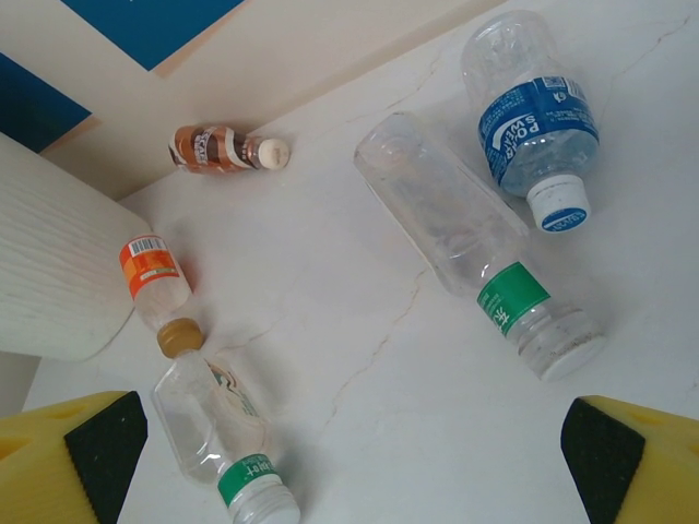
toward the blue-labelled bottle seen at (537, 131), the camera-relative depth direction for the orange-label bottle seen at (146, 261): closer
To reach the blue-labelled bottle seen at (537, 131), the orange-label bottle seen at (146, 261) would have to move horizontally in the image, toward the right.
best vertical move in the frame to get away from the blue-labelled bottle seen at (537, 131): down
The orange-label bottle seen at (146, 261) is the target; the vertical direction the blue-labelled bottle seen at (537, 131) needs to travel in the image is down.
